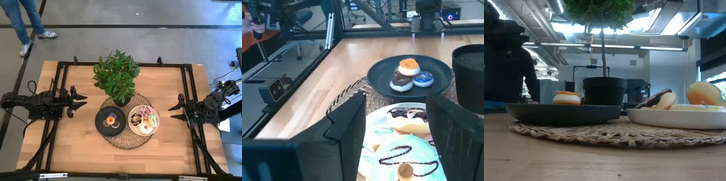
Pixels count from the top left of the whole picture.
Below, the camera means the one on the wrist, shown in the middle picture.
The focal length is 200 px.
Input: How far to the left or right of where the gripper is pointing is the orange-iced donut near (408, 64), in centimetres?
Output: 6.3 centimetres right
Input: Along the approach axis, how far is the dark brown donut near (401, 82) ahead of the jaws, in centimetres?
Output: roughly 30.0 centimetres
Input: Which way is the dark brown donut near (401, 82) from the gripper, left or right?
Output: right
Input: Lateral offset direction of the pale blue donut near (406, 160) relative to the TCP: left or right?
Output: right
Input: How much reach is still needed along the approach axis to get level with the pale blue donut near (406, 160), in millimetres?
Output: roughly 75 millimetres
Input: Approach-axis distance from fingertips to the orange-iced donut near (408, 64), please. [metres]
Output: roughly 0.331 metres
